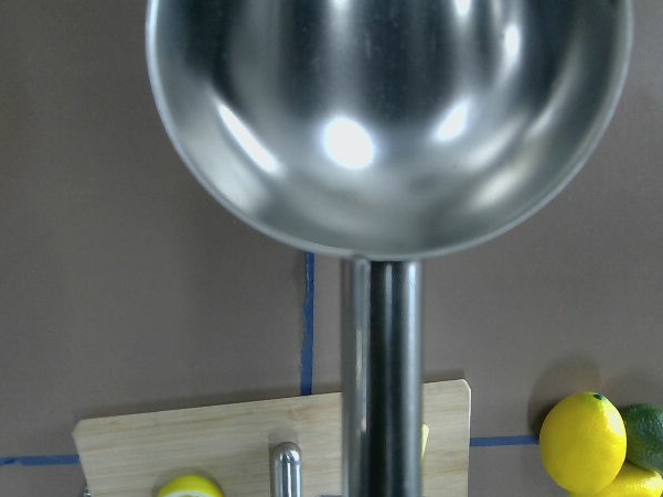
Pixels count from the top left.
1. Which is the closer of the two, the point at x=318, y=438 or the point at x=9, y=266? Reply in plain English.
Closer: the point at x=9, y=266
2. How much distance lies between the point at x=649, y=76 and the point at x=318, y=438, point to point? Report lengths in centimeters. Reply in plain English.
Looks like 37.7 centimetres.
3. Checking: how far is the point at x=86, y=277 from the point at x=9, y=266? Report lengths in centimeters. Reply in plain English.
It comes to 5.4 centimetres.
4. Find the depth of the point at x=649, y=76. Report lengths in centimeters. Reply in plain English.
Depth: 36.7 centimetres.
